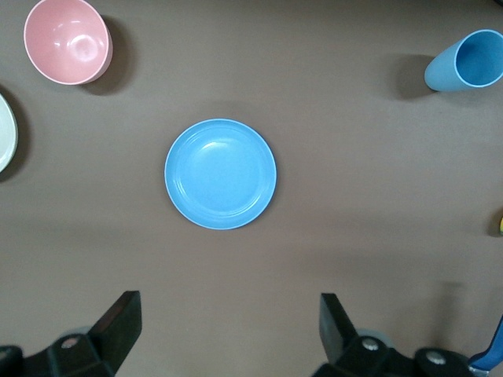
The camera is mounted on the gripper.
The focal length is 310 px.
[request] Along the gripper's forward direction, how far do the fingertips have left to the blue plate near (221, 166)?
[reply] 402 mm.
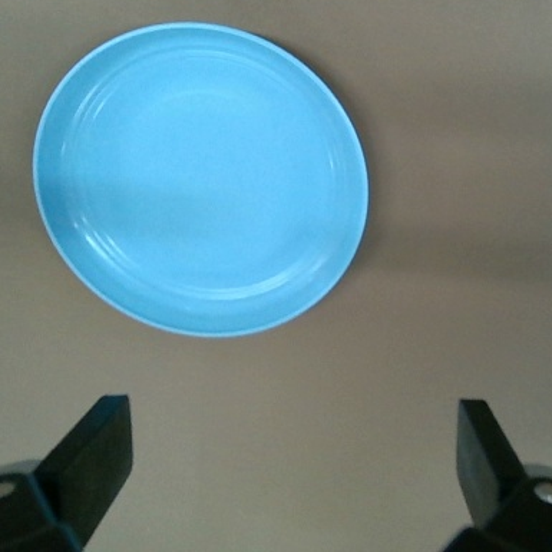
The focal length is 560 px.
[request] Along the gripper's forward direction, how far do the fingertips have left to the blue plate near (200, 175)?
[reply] 191 mm.
